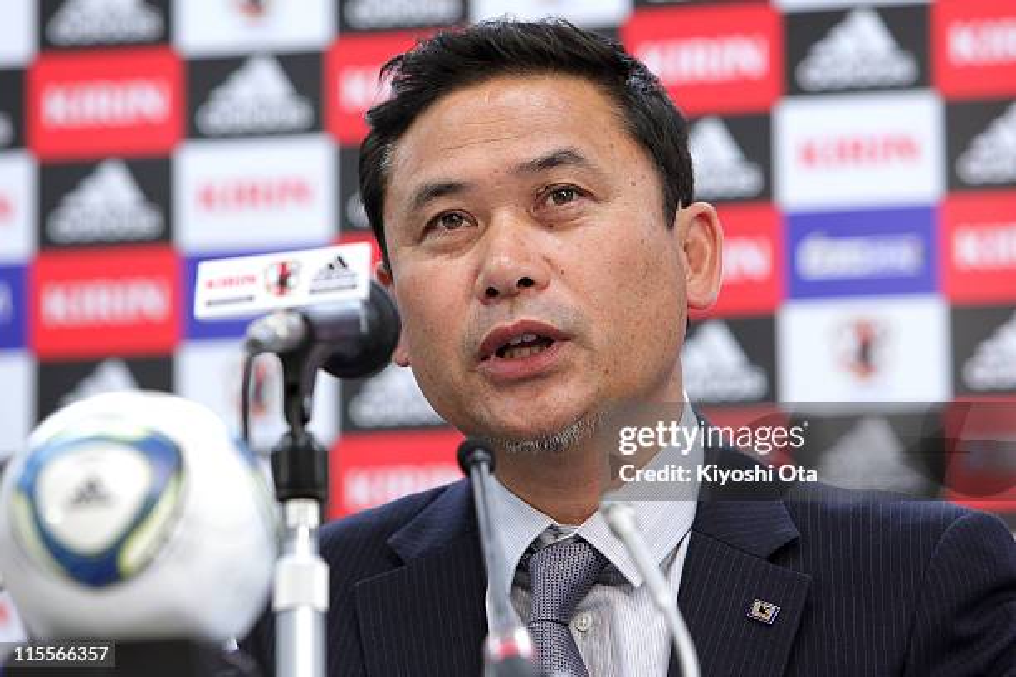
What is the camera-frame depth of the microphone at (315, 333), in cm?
410.6
